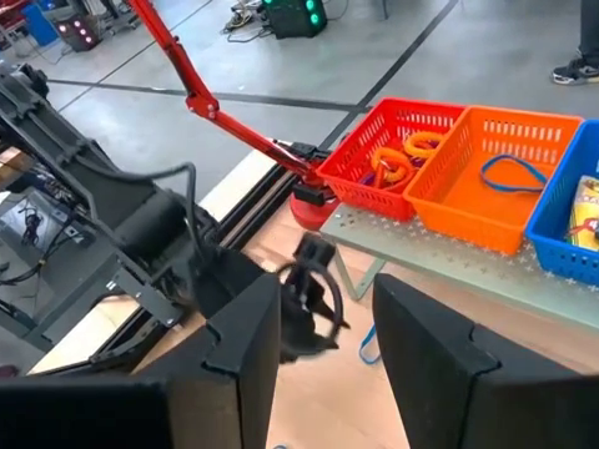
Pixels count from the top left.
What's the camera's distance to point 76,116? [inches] 165.7 inches.
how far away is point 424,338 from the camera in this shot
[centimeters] The depth is 7.5 centimeters.
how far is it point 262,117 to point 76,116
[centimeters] They're about 250.7 centimeters apart.
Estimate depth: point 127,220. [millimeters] Around 371 millimeters.
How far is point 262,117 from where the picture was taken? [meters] 2.878 meters, roughly.
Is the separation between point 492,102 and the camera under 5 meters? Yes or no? Yes
